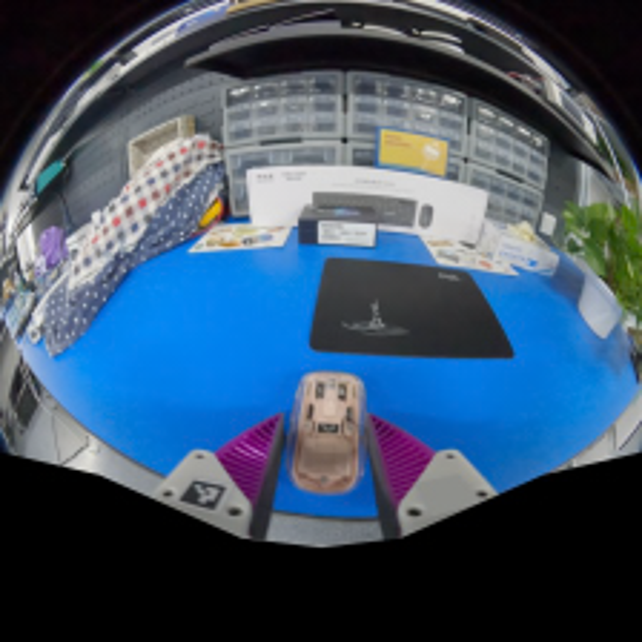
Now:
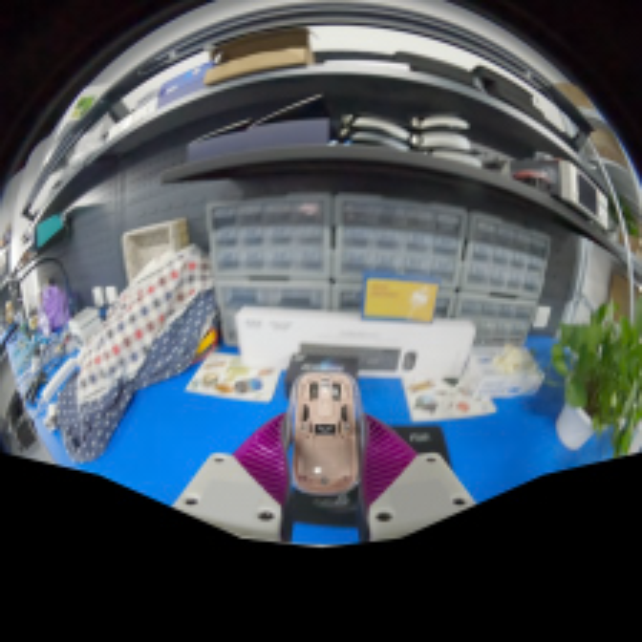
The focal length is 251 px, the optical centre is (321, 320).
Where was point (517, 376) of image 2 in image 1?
[534, 247]
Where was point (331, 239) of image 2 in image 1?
[343, 105]
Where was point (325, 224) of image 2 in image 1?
[337, 93]
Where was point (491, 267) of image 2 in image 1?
[495, 147]
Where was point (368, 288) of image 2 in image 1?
[382, 137]
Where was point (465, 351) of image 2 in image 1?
[480, 216]
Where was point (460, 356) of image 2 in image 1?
[475, 220]
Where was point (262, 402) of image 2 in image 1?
[273, 248]
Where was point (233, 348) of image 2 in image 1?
[240, 218]
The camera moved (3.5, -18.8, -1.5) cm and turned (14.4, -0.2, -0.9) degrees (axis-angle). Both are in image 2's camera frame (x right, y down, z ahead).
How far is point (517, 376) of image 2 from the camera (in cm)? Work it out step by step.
In image 1: (534, 247)
Lens distortion: too large to triangulate
Estimated depth ≈ 43.7 cm
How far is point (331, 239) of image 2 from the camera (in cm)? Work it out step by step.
In image 1: (343, 105)
Lens distortion: too large to triangulate
Estimated depth ≈ 51.0 cm
